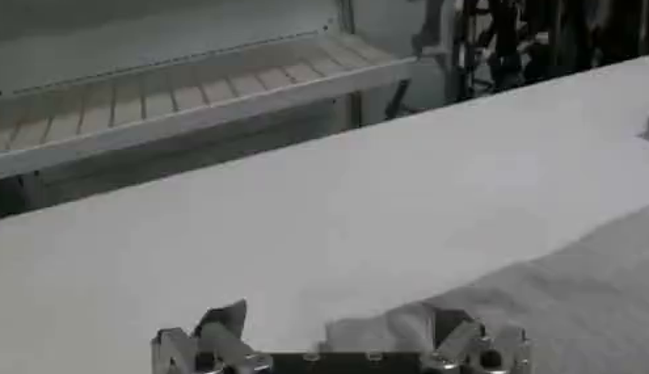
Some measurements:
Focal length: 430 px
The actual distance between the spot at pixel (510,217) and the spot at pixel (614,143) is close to 163 mm.
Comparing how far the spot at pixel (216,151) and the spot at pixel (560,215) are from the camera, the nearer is the spot at pixel (560,215).
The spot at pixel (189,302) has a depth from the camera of 279 mm.
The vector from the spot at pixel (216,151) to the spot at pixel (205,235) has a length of 863 mm.
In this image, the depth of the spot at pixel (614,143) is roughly 407 mm.
